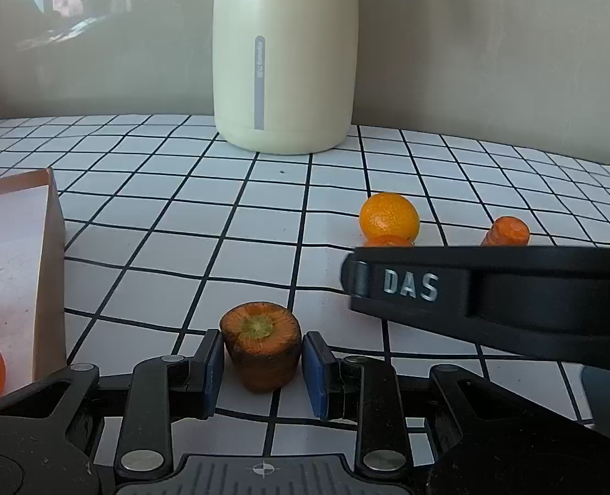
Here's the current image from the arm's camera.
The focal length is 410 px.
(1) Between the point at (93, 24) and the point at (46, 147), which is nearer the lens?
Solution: point at (46, 147)
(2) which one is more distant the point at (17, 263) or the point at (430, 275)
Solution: point at (17, 263)
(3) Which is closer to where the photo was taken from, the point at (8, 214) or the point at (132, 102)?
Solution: point at (8, 214)
